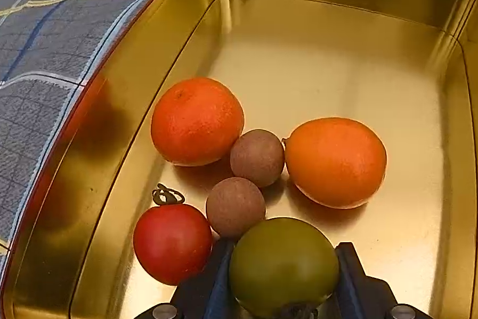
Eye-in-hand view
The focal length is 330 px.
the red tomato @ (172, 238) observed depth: 10.7 centimeters.
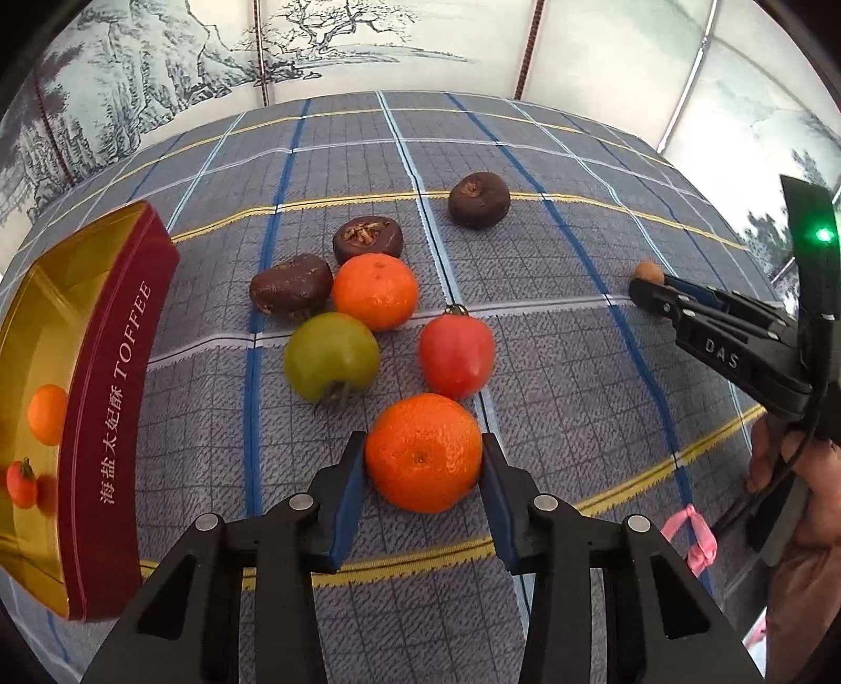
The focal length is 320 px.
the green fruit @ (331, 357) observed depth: 11.2 centimeters.
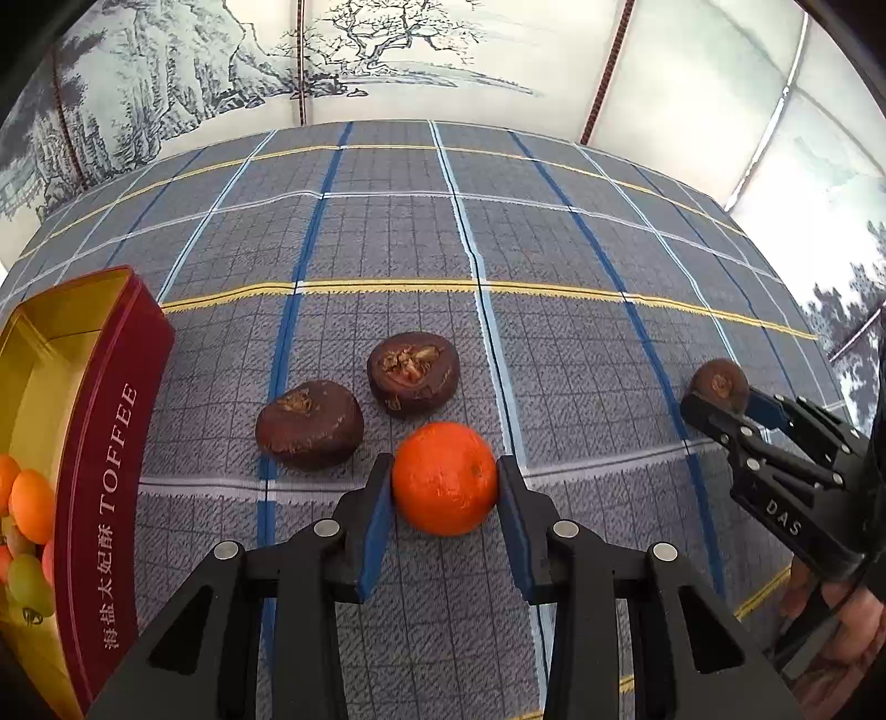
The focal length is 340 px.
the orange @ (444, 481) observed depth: 9.6 centimeters.
